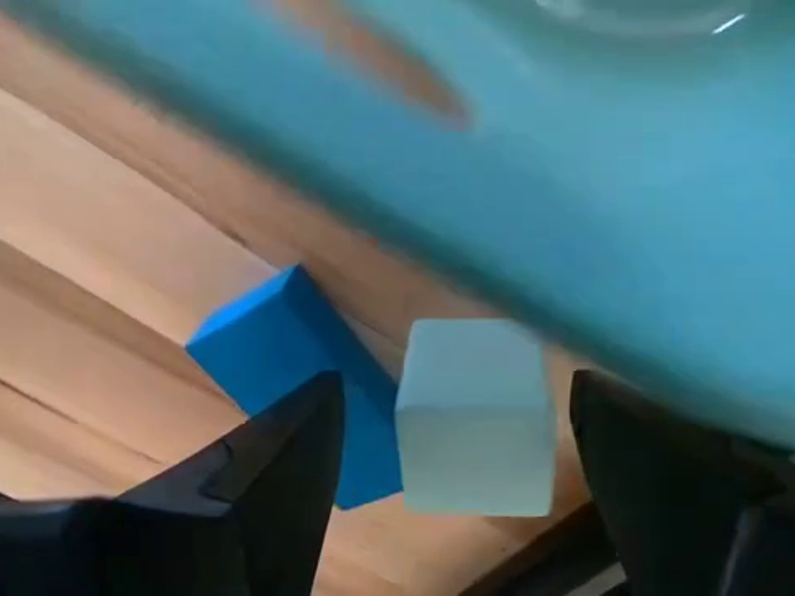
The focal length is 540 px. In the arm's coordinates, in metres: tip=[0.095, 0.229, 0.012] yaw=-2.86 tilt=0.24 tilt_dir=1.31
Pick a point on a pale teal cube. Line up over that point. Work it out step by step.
Pale teal cube: at (474, 413)
Where the gripper would land: (467, 390)
Error right in the image ~ 0.002 m
Error up in the image ~ 0.003 m
Image right, in the arm's axes = (cos(yaw), sin(yaw)) = (cos(-2.86), sin(-2.86)) = (-0.961, -0.278)
Image up, in the arm's axes = (-sin(yaw), cos(yaw)) = (0.278, -0.961)
Move = error right * image right + error up * image up = 0.002 * (-0.961, -0.278) + 0.003 * (0.278, -0.961) = (-0.001, -0.003) m
Target = tip + move = (0.095, 0.229) + (-0.001, -0.003) = (0.094, 0.226) m
Distance to move = sqrt((-0.001)**2 + (-0.003)**2) = 0.003 m
Lined up to begin with (within 0.02 m)? 0.003 < 0.02, so yes
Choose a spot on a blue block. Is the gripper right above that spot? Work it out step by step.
Blue block: at (280, 346)
Where the gripper would land: (467, 390)
Error right in the image ~ -0.041 m
Error up in the image ~ 0.002 m
Image right, in the arm's axes = (cos(yaw), sin(yaw)) = (cos(-2.86), sin(-2.86)) = (-0.961, -0.278)
Image up, in the arm's axes = (-sin(yaw), cos(yaw)) = (0.278, -0.961)
Move = error right * image right + error up * image up = -0.041 * (-0.961, -0.278) + 0.002 * (0.278, -0.961) = (0.040, 0.009) m
Target = tip + move = (0.095, 0.229) + (0.040, 0.009) = (0.135, 0.238) m
Distance to move = sqrt(0.040**2 + 0.009**2) = 0.041 m
Lined up (within 0.02 m)? 0.041 >= 0.02, so no
